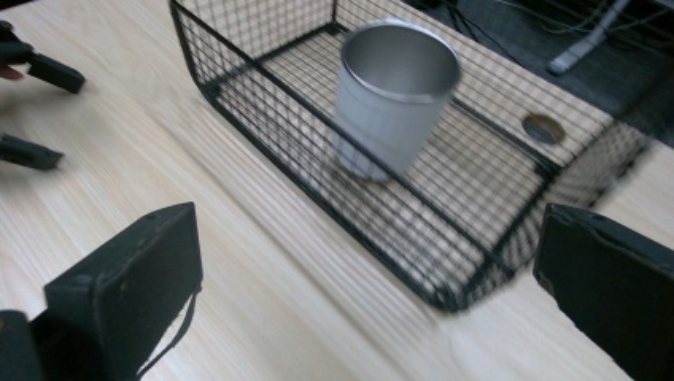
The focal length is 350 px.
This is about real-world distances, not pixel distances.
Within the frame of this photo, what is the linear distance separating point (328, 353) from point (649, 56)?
2.21 meters

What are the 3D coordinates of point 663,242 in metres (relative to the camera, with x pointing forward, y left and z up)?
(0.315, -0.300, -0.048)

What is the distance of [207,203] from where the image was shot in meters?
0.29

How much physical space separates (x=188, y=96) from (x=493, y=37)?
1.68 meters

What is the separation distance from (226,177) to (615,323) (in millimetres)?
290

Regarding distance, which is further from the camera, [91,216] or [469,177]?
[469,177]

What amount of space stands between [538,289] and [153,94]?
0.40 meters

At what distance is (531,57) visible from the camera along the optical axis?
157.0 centimetres

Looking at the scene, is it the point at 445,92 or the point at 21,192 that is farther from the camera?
the point at 21,192

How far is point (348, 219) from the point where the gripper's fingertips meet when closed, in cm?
18.1

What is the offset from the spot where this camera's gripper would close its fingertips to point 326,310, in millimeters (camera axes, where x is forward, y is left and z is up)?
(142, 16, -82)

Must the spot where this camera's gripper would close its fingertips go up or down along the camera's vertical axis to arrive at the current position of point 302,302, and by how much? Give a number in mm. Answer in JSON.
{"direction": "down", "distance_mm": 77}

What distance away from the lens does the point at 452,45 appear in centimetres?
45.5

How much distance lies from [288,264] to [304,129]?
14.2cm

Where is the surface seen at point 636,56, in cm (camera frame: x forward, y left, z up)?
(165.0, -144.2, 64.4)

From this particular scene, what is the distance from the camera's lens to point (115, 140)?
0.32 m

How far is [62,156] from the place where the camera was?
0.946ft

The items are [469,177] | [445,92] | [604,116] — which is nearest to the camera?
[445,92]

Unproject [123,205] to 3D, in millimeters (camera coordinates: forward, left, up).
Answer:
(287, 178, -13)

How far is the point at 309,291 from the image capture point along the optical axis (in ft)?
0.85

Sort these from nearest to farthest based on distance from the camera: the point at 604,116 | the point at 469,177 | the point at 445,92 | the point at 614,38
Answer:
1. the point at 445,92
2. the point at 469,177
3. the point at 604,116
4. the point at 614,38

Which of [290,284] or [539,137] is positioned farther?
[539,137]

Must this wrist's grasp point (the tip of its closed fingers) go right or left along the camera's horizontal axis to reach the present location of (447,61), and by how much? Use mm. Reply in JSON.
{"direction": "right", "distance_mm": 74}

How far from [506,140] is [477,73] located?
0.360 feet

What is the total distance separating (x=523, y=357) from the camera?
247 mm

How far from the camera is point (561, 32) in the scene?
1.71 meters

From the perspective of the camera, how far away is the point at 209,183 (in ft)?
1.00
